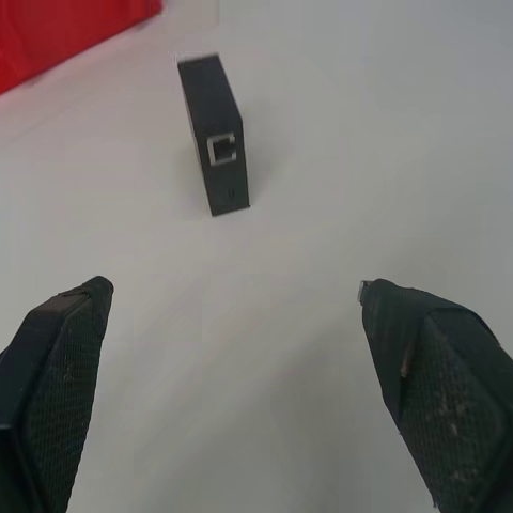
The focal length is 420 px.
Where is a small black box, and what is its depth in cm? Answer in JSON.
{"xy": [217, 134], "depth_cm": 16.3}
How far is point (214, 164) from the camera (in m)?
0.174
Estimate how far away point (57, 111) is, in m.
0.270
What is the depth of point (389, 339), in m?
0.084
